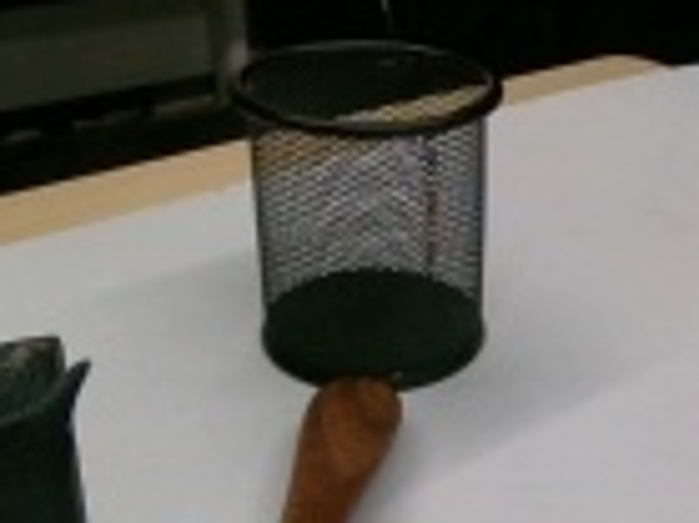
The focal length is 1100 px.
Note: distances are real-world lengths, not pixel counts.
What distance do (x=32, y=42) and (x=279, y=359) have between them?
4.802 feet

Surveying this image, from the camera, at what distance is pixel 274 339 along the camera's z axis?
400mm

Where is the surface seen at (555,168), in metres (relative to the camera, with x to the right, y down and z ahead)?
(0.108, -0.048, 0.563)

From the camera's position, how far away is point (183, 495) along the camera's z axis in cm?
33.9

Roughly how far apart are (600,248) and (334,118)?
0.18 meters

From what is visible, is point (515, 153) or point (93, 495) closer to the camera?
point (93, 495)

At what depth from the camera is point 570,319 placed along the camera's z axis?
427mm

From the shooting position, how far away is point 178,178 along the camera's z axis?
2.011 ft

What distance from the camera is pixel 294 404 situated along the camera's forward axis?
381mm

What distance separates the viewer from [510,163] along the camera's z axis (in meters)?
0.57

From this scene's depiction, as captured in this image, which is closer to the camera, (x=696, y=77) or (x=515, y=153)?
(x=515, y=153)

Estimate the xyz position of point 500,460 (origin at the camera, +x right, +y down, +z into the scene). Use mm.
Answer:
(49, 64, 347)

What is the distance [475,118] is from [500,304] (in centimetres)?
10.9

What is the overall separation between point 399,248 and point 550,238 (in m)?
0.15

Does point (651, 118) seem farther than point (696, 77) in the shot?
No

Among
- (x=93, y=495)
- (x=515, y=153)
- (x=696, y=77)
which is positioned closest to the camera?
(x=93, y=495)

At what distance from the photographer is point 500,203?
1.724 feet

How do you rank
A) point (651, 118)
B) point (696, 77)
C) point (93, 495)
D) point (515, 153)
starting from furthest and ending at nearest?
point (696, 77) → point (651, 118) → point (515, 153) → point (93, 495)

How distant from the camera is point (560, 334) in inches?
16.40

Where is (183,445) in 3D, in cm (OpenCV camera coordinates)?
(-5.2, 6.0, 36.2)

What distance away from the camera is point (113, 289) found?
0.46m

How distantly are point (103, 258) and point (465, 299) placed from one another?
174 millimetres

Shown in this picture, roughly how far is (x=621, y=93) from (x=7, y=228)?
1.171 feet
